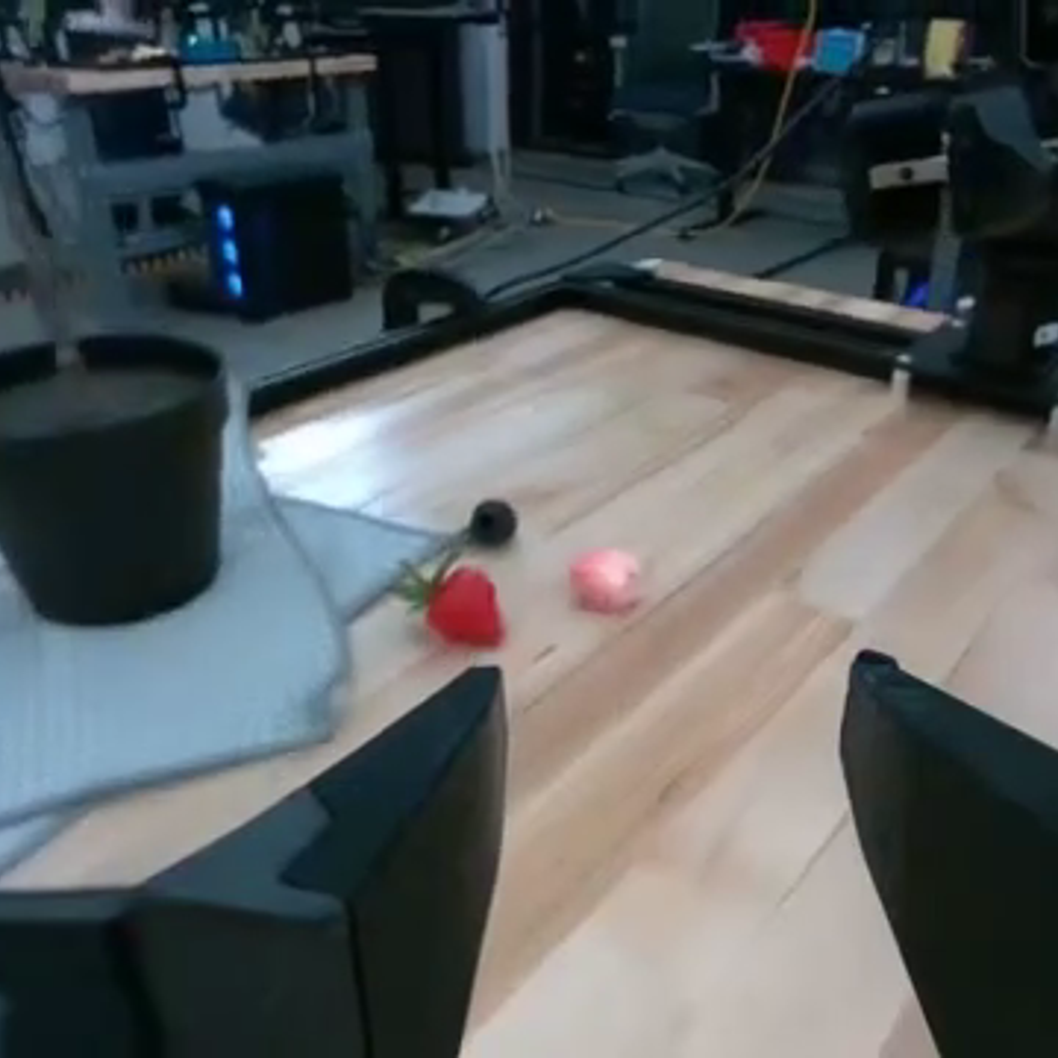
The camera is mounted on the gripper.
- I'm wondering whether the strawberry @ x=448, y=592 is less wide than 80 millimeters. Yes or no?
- Yes.
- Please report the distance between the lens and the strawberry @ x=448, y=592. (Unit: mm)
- 408 millimeters.
